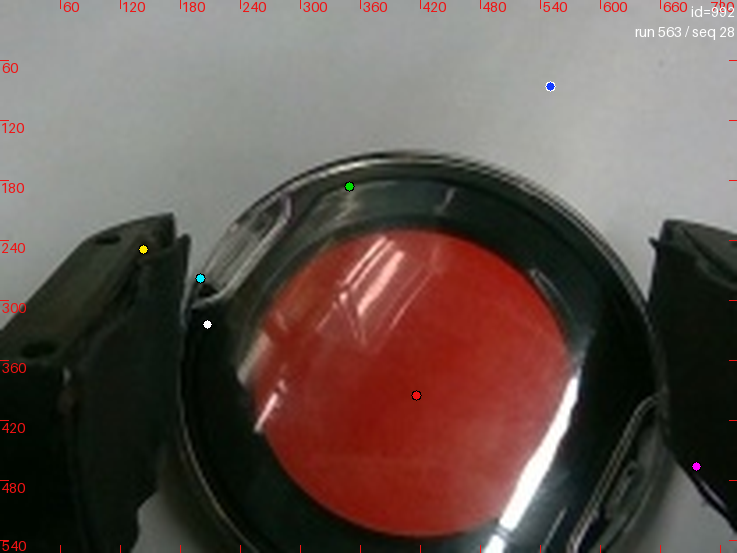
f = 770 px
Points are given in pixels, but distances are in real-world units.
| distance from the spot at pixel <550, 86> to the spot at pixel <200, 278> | 0.07m |
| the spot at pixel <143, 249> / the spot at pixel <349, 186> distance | 0.03m |
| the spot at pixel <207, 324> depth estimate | 0.09m |
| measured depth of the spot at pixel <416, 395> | 0.09m |
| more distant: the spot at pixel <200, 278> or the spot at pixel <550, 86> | The spot at pixel <550, 86> |
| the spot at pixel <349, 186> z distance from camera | 0.10m |
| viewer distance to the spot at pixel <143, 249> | 0.09m |
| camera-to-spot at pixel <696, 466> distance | 0.08m |
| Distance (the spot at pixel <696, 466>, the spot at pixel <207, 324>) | 0.06m |
